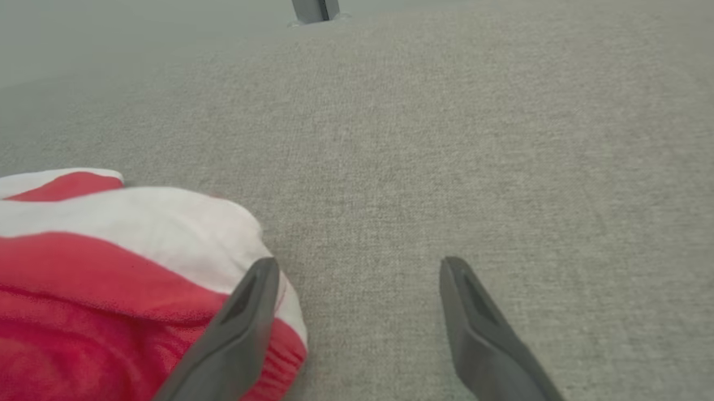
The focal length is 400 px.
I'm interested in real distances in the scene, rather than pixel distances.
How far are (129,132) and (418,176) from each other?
0.160 meters

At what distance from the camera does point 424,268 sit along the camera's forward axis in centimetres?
12.7

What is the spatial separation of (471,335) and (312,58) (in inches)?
8.01

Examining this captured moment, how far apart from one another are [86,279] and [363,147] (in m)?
0.114

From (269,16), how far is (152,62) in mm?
370

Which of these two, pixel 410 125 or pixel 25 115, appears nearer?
pixel 410 125

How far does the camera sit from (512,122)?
6.72 inches

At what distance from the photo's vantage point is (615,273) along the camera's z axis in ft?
0.382

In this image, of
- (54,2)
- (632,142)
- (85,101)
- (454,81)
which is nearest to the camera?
(632,142)

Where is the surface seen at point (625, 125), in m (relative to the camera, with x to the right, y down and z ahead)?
(0.105, -0.029, 0.159)

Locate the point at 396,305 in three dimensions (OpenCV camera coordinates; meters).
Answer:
(0.012, 0.032, 0.120)

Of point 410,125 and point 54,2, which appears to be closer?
point 410,125

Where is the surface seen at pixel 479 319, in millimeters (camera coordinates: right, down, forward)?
(26, 25, 82)

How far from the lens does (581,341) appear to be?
0.104 metres

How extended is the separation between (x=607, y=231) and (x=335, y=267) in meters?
0.088

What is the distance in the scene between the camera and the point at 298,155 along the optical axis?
177mm

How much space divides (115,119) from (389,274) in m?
0.195

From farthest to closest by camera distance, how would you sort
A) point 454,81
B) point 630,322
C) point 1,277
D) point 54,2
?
point 54,2
point 454,81
point 630,322
point 1,277

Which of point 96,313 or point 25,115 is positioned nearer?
point 96,313

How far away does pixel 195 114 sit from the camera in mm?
216

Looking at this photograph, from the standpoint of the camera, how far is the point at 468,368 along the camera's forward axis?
8.0 centimetres

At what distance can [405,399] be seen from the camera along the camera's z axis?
101 mm

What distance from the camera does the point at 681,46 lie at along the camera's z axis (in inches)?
7.65
